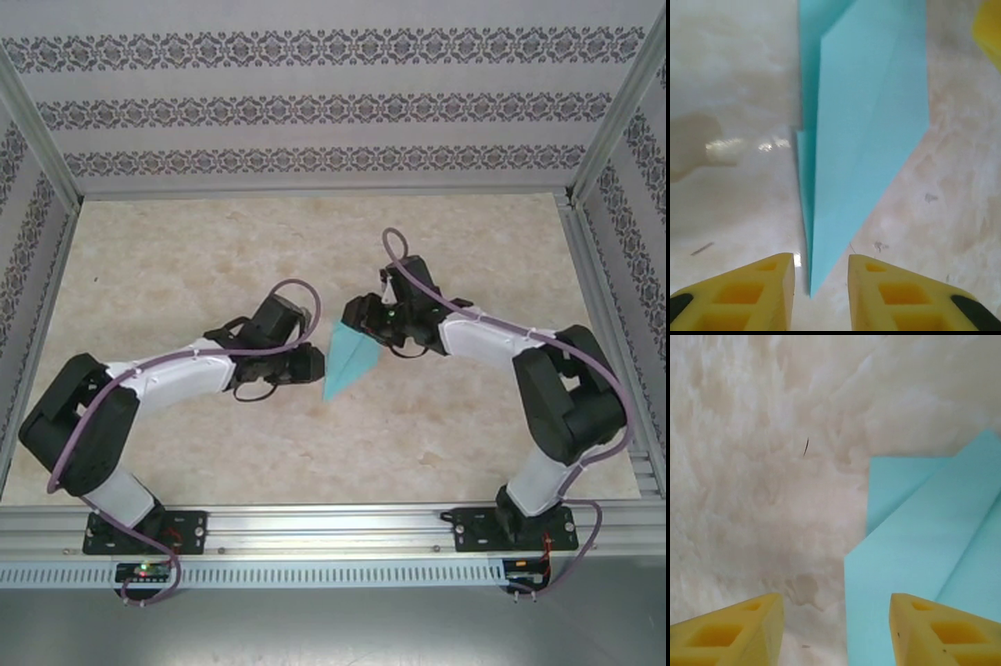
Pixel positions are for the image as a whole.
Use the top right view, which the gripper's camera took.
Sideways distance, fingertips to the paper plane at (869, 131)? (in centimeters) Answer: right by 2.8 centimeters
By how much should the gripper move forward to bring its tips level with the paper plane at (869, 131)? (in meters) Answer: 0.088 meters
